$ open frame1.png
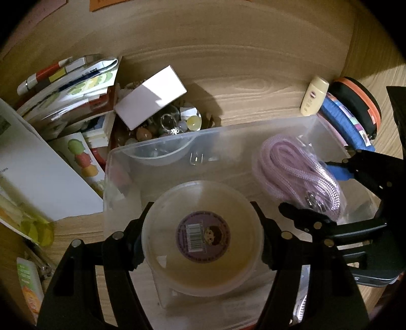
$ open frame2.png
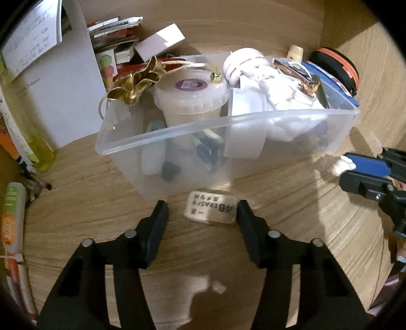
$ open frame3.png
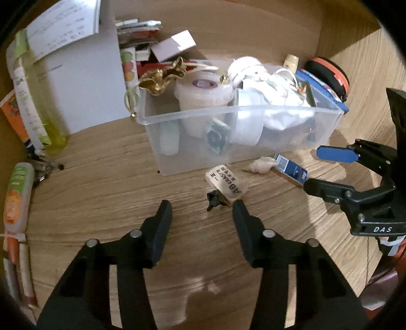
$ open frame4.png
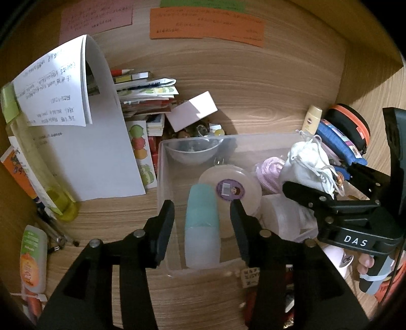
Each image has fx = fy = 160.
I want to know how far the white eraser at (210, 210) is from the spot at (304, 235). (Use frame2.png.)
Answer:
8.9 cm
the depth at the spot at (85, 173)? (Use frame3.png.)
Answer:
15.0 cm
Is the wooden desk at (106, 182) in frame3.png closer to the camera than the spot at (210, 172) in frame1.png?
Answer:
yep
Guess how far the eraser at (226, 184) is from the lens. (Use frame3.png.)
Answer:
14.5 cm
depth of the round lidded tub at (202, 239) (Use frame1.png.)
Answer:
9.0 cm
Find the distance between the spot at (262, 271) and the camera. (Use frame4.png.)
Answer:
5.1 cm
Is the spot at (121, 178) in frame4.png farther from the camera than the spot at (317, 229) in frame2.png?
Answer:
yep
